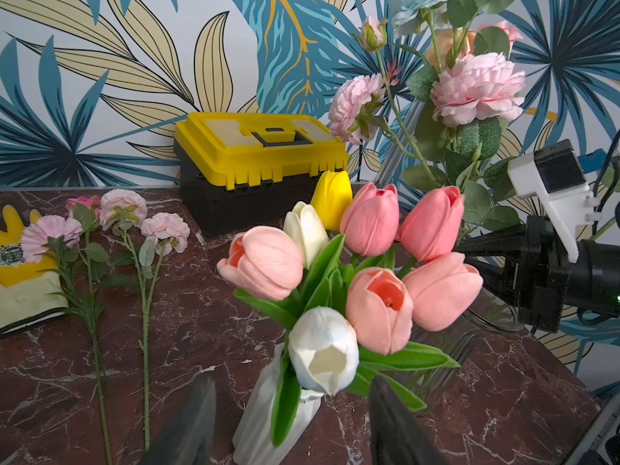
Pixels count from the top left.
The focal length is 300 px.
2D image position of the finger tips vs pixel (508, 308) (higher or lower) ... lower
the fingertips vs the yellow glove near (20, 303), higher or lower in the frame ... lower
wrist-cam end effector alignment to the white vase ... left: 1.2 in / down: 10.1 in
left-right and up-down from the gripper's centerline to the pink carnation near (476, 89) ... right: 6.7 in / up: 2.5 in
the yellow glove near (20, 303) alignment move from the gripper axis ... left: 13.4 in / down: 6.8 in
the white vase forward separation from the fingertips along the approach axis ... 4.3 in
